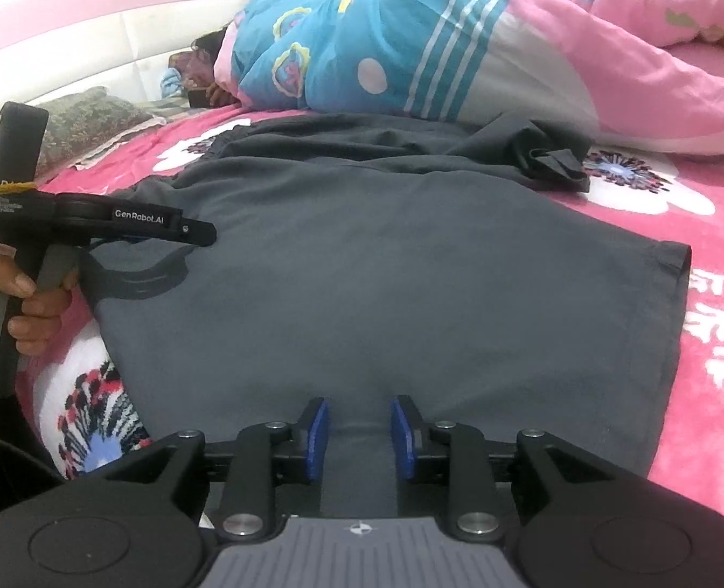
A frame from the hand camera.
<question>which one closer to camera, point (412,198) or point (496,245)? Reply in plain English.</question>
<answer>Of point (412,198) and point (496,245), the camera is closer to point (496,245).</answer>
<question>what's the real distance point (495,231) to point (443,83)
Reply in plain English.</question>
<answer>The distance separating point (495,231) and point (443,83) is roughly 31.4 cm.</answer>
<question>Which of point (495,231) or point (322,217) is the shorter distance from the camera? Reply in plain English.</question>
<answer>Of point (495,231) and point (322,217), the one in front from the camera's view is point (495,231).</answer>
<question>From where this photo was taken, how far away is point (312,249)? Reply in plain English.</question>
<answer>Point (312,249) appears at a camera distance of 26.0 cm.</answer>
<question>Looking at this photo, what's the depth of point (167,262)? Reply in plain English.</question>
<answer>In this image, the depth of point (167,262) is roughly 25.8 cm.</answer>
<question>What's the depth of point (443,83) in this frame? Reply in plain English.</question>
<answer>The scene depth at point (443,83) is 46.5 cm.</answer>
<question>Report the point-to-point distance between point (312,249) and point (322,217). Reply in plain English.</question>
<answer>The real-world distance between point (312,249) and point (322,217) is approximately 4.5 cm.</answer>
